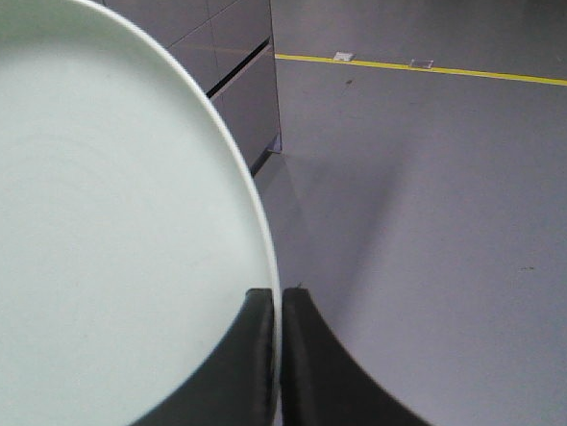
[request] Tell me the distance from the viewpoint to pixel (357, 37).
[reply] ~2.95 metres
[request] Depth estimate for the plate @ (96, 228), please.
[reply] ~0.15 metres
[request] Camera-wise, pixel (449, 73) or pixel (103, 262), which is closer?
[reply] pixel (103, 262)
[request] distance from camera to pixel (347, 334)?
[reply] ~1.29 metres
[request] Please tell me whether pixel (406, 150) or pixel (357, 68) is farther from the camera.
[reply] pixel (357, 68)
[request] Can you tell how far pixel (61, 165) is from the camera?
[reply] ~0.15 metres
